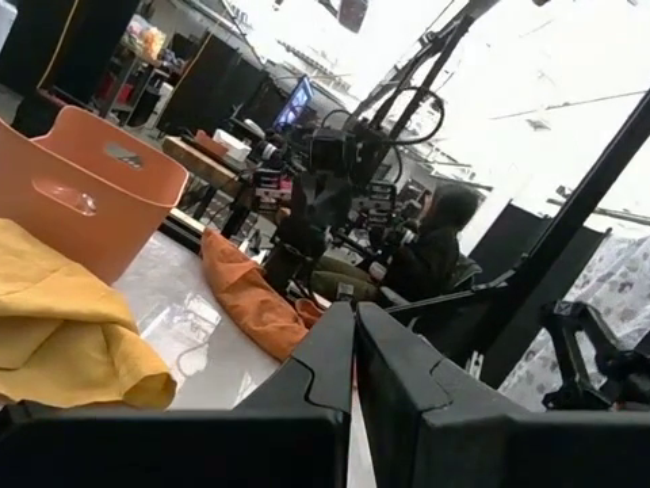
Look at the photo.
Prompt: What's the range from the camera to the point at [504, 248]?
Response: 3.654 m

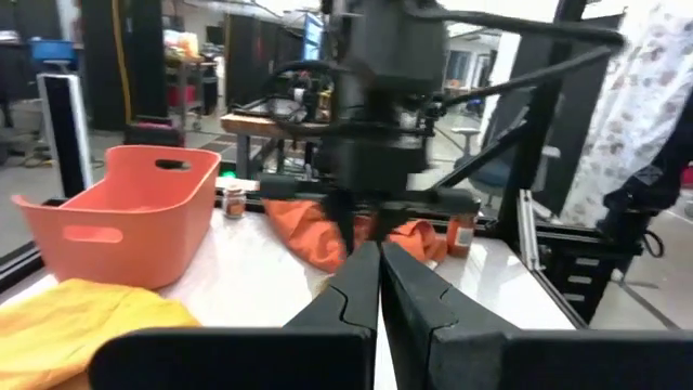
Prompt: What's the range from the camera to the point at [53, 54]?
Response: 3.678 m

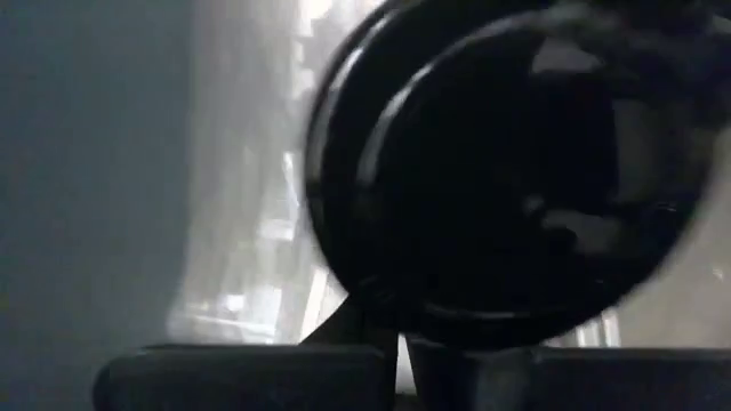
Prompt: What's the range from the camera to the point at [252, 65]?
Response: 0.135 m

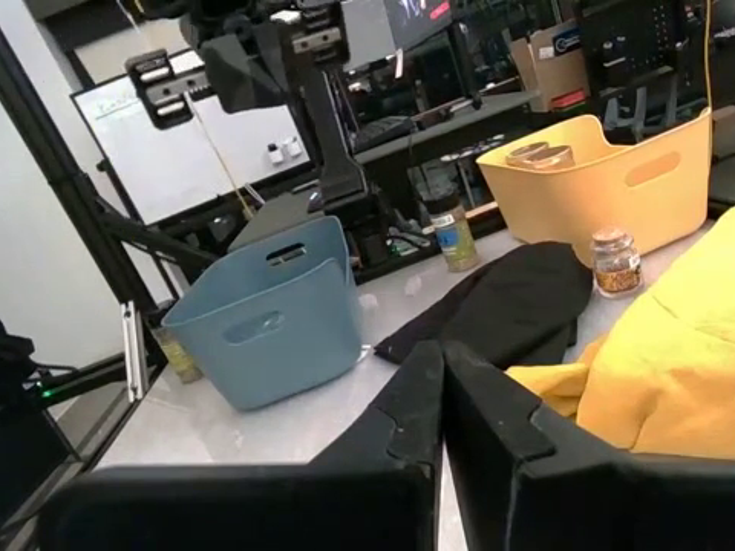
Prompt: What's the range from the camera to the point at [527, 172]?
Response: 0.502 m

